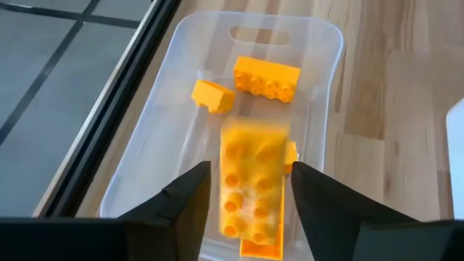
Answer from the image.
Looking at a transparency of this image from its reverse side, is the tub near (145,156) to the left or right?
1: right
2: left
1
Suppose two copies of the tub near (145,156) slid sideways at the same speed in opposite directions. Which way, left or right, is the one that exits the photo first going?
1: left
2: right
1
